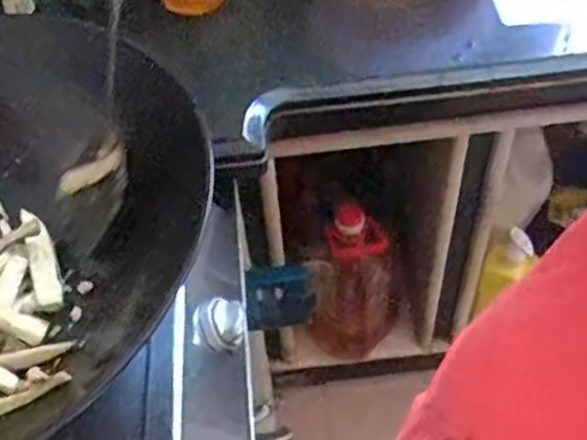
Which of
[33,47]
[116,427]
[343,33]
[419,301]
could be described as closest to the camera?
[116,427]

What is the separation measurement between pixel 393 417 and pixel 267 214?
1.809 feet

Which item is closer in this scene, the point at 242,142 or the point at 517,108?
the point at 242,142

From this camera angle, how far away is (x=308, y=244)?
116.8 cm

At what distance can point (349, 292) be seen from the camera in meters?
1.22

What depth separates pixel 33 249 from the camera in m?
0.59

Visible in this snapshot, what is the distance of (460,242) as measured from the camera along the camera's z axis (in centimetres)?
116.5

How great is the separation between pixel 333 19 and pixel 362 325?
0.60 meters

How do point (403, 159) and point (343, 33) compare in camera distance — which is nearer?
point (343, 33)

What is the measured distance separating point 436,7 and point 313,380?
0.79m

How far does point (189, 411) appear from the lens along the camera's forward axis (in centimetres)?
131.4

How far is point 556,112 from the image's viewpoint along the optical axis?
35.31 inches

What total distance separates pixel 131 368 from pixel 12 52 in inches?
12.97

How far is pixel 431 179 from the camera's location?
1.07 metres

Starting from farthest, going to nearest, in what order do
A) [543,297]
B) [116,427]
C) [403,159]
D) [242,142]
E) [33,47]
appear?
[403,159] → [242,142] → [33,47] → [116,427] → [543,297]

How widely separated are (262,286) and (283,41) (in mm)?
319

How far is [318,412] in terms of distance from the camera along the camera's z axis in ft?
4.38

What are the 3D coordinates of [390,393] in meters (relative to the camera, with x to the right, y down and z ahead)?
(0.182, 0.327, 1.372)

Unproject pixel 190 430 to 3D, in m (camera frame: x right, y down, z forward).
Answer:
(-0.187, 0.382, 1.310)

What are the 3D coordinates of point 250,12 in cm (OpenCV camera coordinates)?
(-5.3, -25.7, 87.6)

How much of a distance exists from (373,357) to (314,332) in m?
0.15

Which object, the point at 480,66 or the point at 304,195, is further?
the point at 304,195

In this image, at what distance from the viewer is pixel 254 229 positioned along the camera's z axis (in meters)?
1.04
